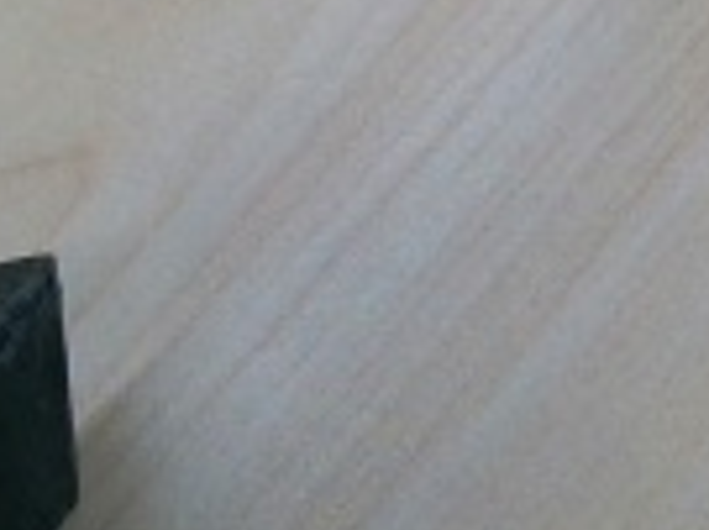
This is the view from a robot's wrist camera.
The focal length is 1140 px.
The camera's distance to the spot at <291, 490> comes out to 10.3 centimeters.
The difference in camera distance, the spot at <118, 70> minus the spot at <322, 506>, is 2.3 centimeters.
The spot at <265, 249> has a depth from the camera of 11.5 centimeters.
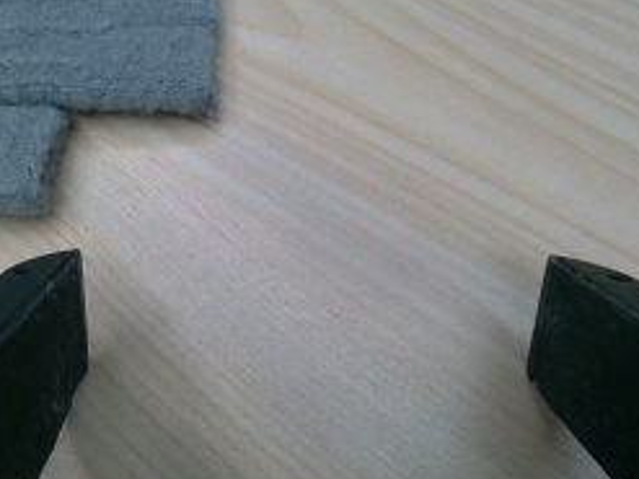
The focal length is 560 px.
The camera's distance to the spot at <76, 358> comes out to 9.1 centimeters.
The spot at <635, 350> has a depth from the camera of 7.2 centimeters.
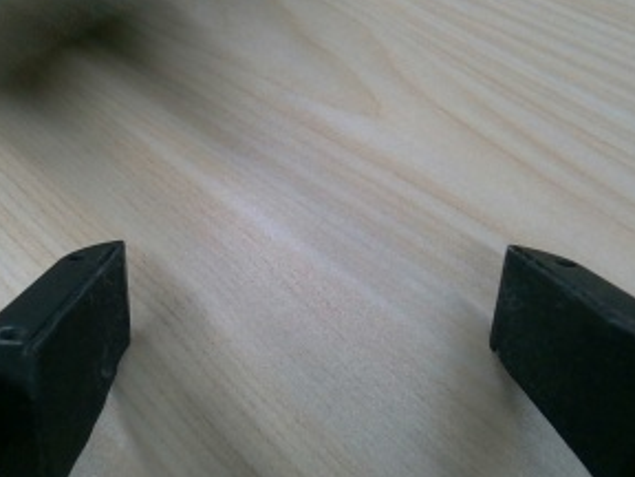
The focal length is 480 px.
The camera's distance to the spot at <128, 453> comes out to 8.9 centimeters.
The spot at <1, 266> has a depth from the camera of 10.4 centimeters.
